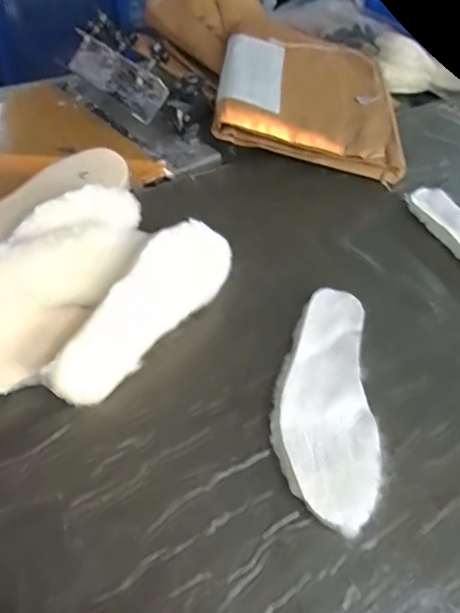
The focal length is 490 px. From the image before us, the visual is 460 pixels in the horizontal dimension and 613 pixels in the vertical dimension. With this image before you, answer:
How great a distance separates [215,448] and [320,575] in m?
0.132

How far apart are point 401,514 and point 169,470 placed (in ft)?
0.661

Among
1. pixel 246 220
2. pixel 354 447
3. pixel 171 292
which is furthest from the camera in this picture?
pixel 246 220

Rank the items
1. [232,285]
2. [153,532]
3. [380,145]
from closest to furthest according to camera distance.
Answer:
1. [153,532]
2. [232,285]
3. [380,145]

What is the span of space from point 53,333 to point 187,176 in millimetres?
328

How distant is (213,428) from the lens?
0.455 meters

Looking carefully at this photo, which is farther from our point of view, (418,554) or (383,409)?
(383,409)

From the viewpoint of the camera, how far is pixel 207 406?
0.469 m

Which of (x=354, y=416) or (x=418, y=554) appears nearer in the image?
(x=418, y=554)

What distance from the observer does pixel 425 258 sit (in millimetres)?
629

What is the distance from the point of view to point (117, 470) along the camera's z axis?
0.420m

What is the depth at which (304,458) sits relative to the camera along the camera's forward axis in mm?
426

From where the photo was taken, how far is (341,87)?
80.8 cm

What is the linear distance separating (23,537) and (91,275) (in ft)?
0.777

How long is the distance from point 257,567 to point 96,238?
0.337 metres

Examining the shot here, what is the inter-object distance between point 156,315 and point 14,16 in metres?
2.255

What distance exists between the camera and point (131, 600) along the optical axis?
356 mm

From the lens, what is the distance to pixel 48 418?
445mm

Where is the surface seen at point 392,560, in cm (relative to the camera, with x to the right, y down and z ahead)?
(13.0, 20.4, 39.2)

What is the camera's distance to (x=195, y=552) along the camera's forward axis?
15.06 inches

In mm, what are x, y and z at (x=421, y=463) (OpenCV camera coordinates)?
(176, 144, 449)

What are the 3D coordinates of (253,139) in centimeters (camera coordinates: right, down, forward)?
(3.4, -23.6, 69.2)

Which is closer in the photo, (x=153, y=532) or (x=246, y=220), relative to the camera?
(x=153, y=532)
